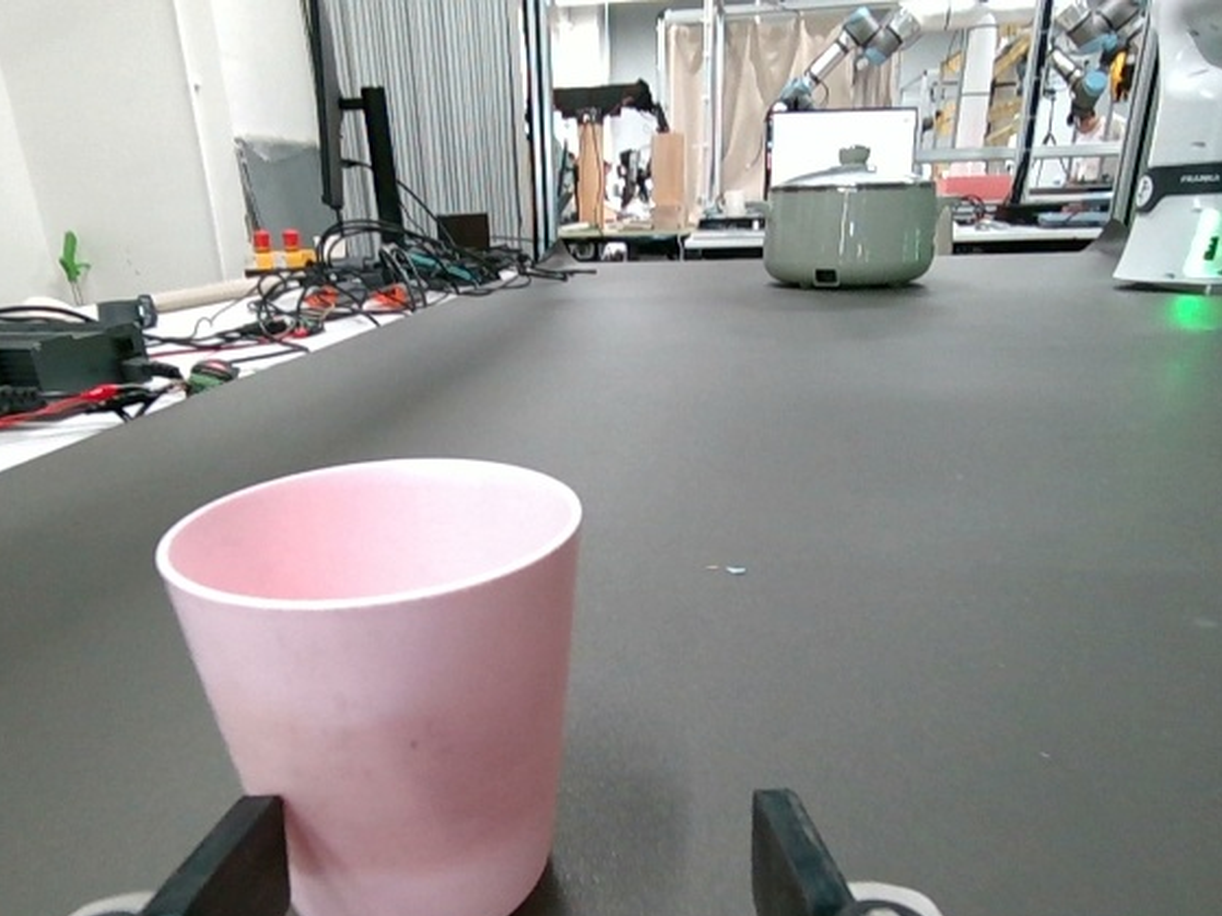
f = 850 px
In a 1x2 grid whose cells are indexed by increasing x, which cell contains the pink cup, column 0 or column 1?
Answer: Column 0.
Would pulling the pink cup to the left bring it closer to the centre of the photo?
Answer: No.
